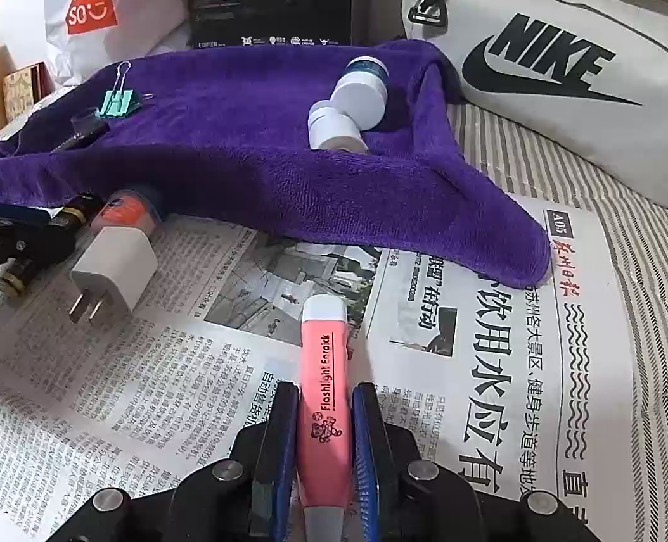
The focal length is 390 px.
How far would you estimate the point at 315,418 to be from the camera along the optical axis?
10.8 centimetres

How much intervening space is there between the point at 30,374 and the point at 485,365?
18.4cm

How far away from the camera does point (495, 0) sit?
233 mm

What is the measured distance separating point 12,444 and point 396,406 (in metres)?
0.146

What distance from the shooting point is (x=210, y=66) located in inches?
12.80

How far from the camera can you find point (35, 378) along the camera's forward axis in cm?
12.3

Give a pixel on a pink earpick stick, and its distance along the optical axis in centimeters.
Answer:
(323,354), 12.4 centimeters

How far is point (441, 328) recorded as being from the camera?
0.475 ft

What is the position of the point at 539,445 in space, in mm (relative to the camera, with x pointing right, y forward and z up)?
(70, 109, -57)

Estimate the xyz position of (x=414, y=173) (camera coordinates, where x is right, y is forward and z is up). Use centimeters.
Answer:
(3.3, 15.6, 4.1)

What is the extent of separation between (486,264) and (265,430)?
11.5 centimetres

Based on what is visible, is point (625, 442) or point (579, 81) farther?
point (579, 81)

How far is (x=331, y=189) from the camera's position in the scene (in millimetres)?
165

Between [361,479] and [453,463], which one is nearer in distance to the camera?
[361,479]

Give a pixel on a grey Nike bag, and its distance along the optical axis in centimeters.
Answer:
(604,76), 20.2 centimeters

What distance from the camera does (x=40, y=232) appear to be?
0.150 m

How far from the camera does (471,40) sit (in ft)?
0.860

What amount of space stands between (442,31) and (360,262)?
24.1 centimetres

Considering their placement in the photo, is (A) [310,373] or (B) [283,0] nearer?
(A) [310,373]
